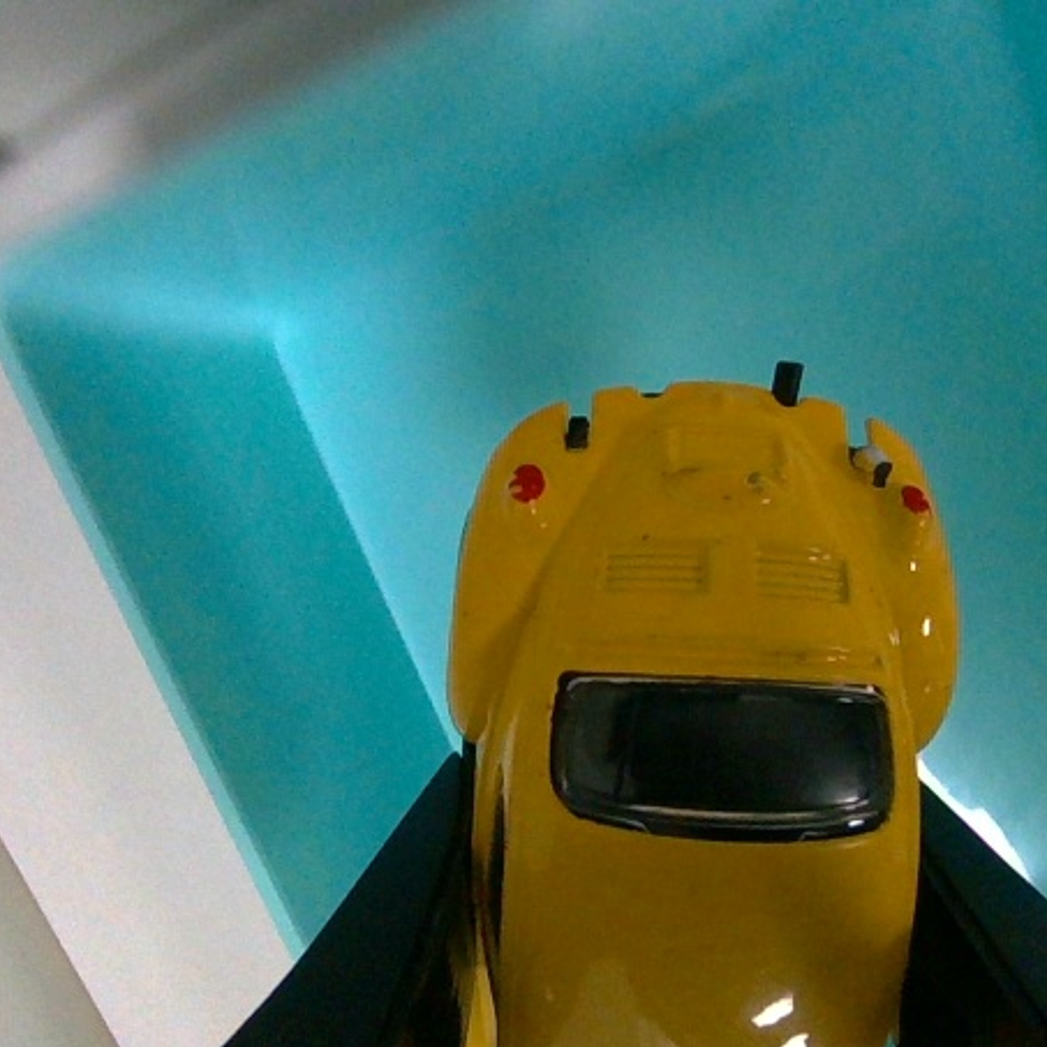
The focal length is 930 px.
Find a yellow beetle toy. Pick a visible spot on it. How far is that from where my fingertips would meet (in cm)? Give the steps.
Where the fingertips would meet: at (648, 762), depth ≈ 10.2 cm
Yellow beetle toy: at (708, 692), depth ≈ 6.9 cm
Forward = object depth - fingertip depth = 6.9 - 10.2 = -3.3 cm
Right of the fingertips ≈ 0.2 cm
Down from the fingertips ≈ -1.2 cm
Straight-line distance = √(forward² + right² + down²) = √((-3.3)² + 0.2² + (-1.2)²) = 3.5 cm
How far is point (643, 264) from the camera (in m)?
0.264
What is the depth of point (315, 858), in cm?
22.0
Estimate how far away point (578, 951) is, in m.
0.070
